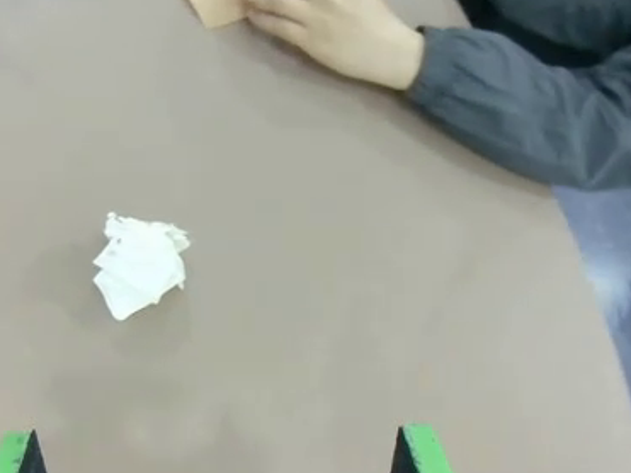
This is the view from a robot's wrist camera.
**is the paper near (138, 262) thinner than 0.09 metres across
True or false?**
True

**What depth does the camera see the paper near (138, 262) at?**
0.391 metres

